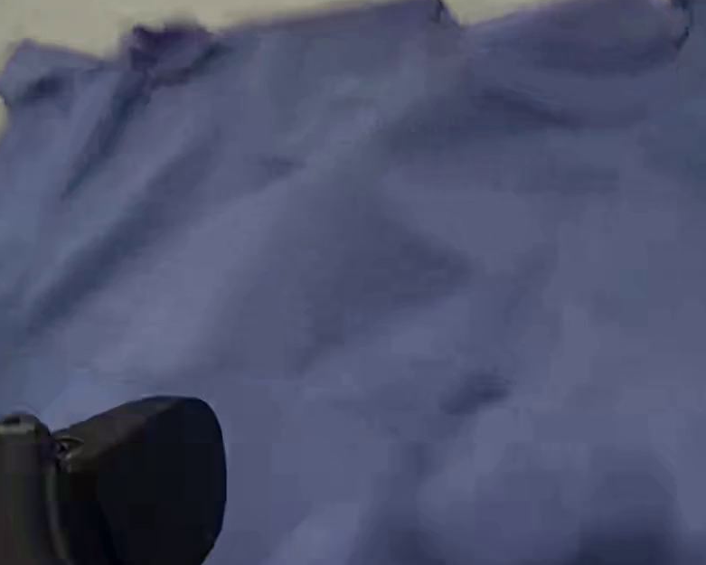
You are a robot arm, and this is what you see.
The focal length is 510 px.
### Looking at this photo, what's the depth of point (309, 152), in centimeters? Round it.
I'd say 24 centimeters.

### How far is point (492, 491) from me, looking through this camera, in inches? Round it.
Depth: 6 inches.

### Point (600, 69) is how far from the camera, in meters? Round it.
Close to 0.21 meters.

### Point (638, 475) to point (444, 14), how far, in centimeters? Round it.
They're about 26 centimeters apart.

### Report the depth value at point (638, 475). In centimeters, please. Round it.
Depth: 15 centimeters.

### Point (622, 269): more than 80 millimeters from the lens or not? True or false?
True

